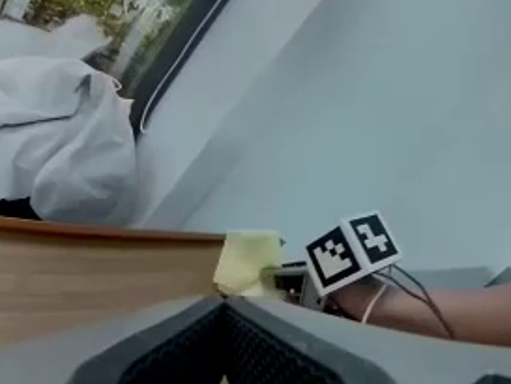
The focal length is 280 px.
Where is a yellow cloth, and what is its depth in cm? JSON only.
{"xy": [251, 253], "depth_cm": 41.3}
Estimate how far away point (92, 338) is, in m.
0.07
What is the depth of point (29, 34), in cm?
67.8
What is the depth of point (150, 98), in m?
0.71
